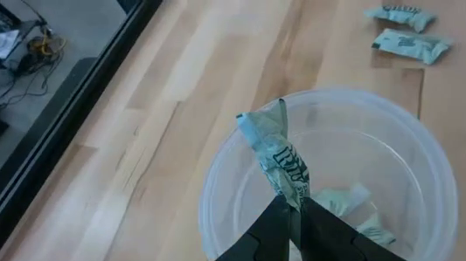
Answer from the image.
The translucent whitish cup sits 5.3 inches from the camera.
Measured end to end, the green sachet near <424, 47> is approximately 2.2 inches.
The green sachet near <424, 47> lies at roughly 9.1 inches from the camera.
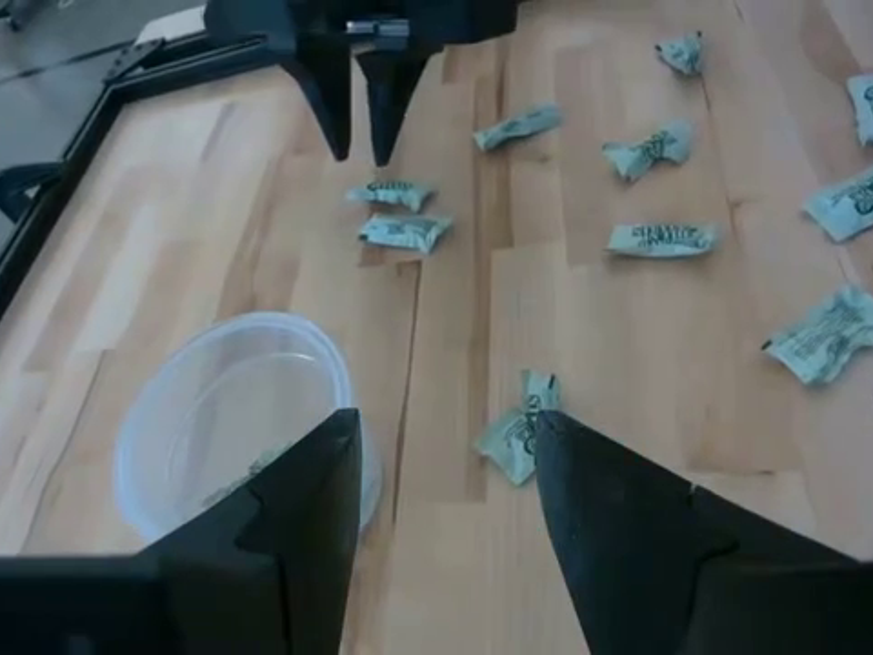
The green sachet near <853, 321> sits 10.3 inches from the camera.
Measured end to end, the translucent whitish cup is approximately 4.1 inches.
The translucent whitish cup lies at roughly 11.1 inches from the camera.
